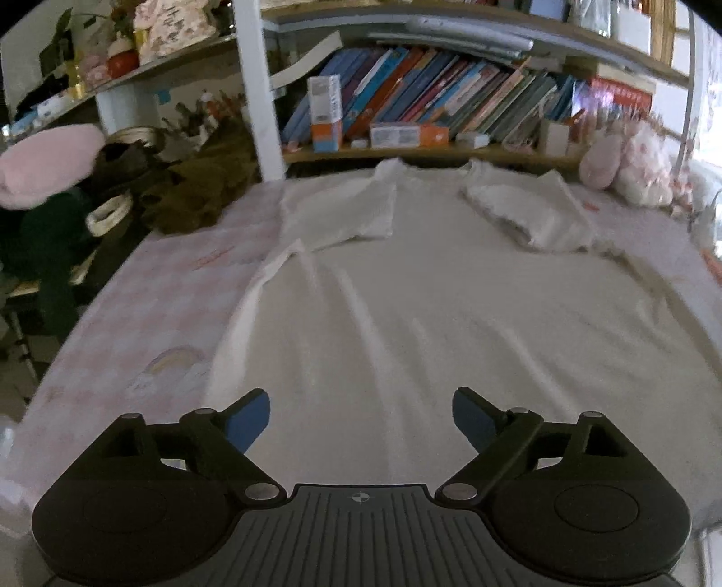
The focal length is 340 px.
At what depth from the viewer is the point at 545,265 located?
332mm

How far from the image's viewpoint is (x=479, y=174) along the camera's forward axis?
510mm

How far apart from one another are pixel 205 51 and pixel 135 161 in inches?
11.32

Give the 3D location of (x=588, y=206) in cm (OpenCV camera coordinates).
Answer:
(37.8, -17.6, 45.5)

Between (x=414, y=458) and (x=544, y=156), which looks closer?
(x=414, y=458)

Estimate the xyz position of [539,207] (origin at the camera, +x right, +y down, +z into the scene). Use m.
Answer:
(0.262, -0.154, 0.436)

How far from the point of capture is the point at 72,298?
36.4 cm

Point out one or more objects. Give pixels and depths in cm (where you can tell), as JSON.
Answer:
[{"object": "pink cushion", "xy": [49, 158]}, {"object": "white T-shirt", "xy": [405, 288], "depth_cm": 31.9}, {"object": "bookshelf", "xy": [434, 104], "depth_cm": 54.0}]

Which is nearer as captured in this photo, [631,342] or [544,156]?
[631,342]

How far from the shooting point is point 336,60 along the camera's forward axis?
1.628ft

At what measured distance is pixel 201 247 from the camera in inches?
16.04

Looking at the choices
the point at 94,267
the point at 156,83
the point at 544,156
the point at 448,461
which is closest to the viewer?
the point at 448,461

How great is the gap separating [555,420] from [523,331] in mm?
87

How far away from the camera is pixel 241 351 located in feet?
0.866

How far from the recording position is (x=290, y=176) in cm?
60.4

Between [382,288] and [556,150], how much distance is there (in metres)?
0.515

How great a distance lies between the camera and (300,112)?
0.557 meters

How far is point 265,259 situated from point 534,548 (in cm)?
35.8
